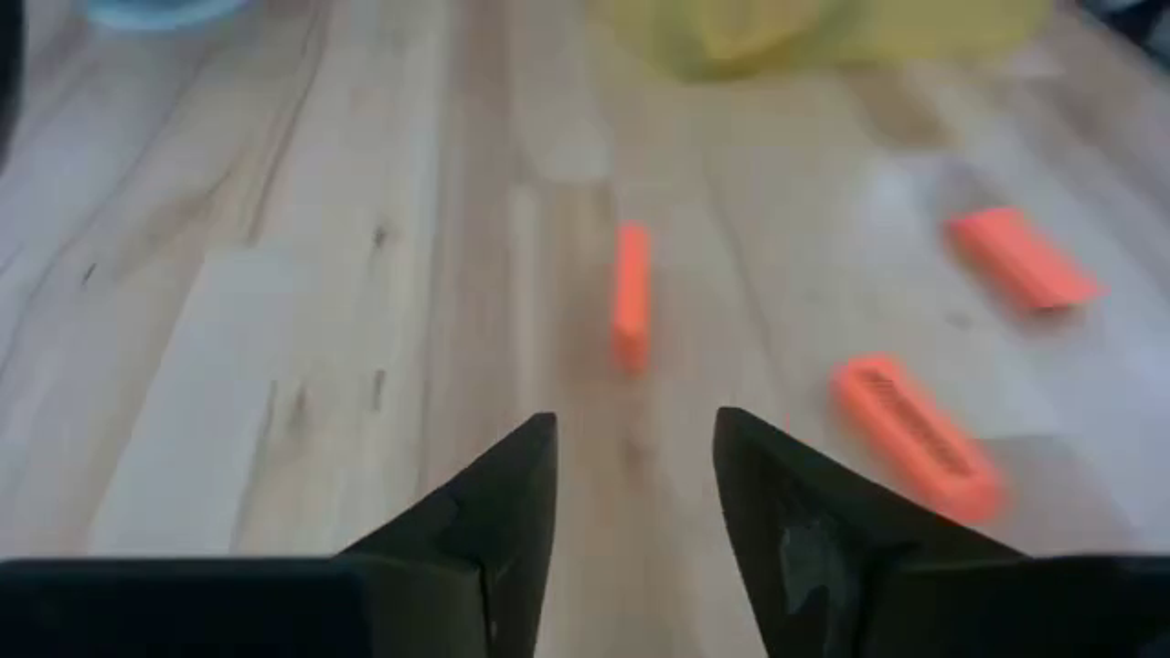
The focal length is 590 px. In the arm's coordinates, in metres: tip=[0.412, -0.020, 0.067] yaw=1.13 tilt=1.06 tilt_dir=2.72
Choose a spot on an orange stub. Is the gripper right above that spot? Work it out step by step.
Orange stub: pixel (631, 275)
Spot straight below the gripper: (633, 581)
Gap right in the picture ≈ 0.003 m
Gap up in the picture ≈ 0.102 m
Picture right, in the arm's axes = (cos(yaw), sin(yaw)) = (cos(1.13), sin(1.13)) = (0.427, 0.904)
Picture up, in the arm's axes = (-sin(yaw), cos(yaw)) = (-0.904, 0.427)
Move = gap right × picture right + gap up × picture up = 0.003 × (0.427, 0.904) + 0.102 × (-0.904, 0.427) = (-0.091, 0.046) m
Target = tip + move = (0.412, -0.020) + (-0.091, 0.046) = (0.321, 0.026) m
Distance to move = √((-0.091)² + 0.046²) = 0.102 m
Lined up (within 0.02 m)? 0.102 ≥ 0.02, so no
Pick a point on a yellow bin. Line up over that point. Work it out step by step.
Yellow bin: pixel (704, 37)
Spot straight below the gripper: (633, 581)
Gap right in the picture ≈ 0.049 m
Gap up in the picture ≈ 0.265 m
Picture right, in the arm's axes = (cos(yaw), sin(yaw)) = (cos(1.13), sin(1.13)) = (0.427, 0.904)
Picture up, in the arm's axes = (-sin(yaw), cos(yaw)) = (-0.904, 0.427)
Move = gap right × picture right + gap up × picture up = 0.049 × (0.427, 0.904) + 0.265 × (-0.904, 0.427) = (-0.219, 0.157) m
Target = tip + move = (0.412, -0.020) + (-0.219, 0.157) = (0.193, 0.137) m
Distance to move = √((-0.219)² + 0.157²) = 0.269 m
Lined up to begin with (within 0.02 m)? 0.269 ≥ 0.02, so no
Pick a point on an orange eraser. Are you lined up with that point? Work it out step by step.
Orange eraser: pixel (936, 456)
Spot straight below the gripper: (633, 581)
Gap right in the picture ≈ 0.094 m
Gap up in the picture ≈ 0.033 m
Picture right, in the arm's axes = (cos(yaw), sin(yaw)) = (cos(1.13), sin(1.13)) = (0.427, 0.904)
Picture up, in the arm's axes = (-sin(yaw), cos(yaw)) = (-0.904, 0.427)
Move = gap right × picture right + gap up × picture up = 0.094 × (0.427, 0.904) + 0.033 × (-0.904, 0.427) = (0.010, 0.099) m
Target = tip + move = (0.412, -0.020) + (0.010, 0.099) = (0.422, 0.079) m
Distance to move = √(0.010² + 0.099²) = 0.100 m
Lined up (within 0.02 m)? 0.100 ≥ 0.02, so no
